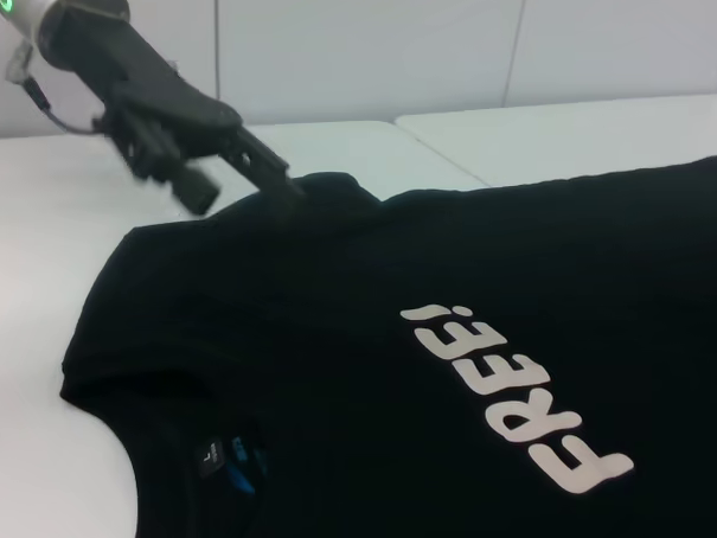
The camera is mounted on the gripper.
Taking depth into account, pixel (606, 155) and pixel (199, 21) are 0.47 m apart.
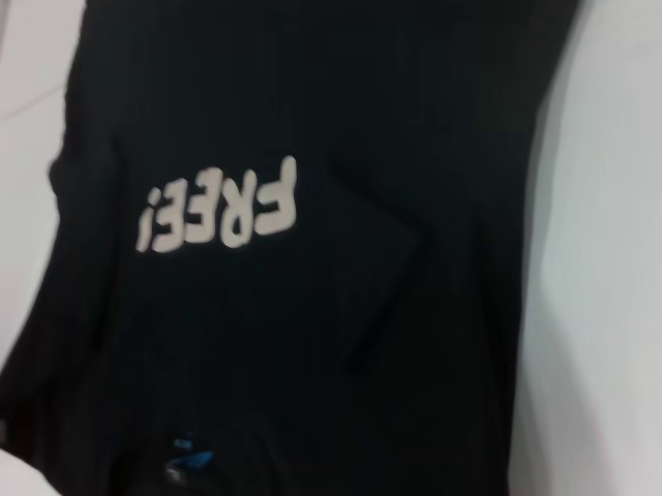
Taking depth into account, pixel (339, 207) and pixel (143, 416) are 0.21 m apart.
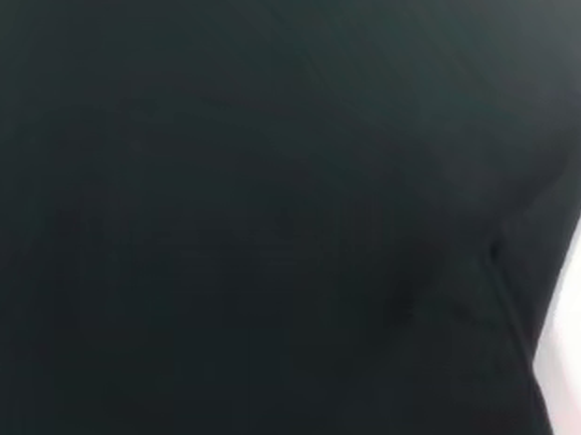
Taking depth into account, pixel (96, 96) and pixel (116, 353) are 0.08 m apart.
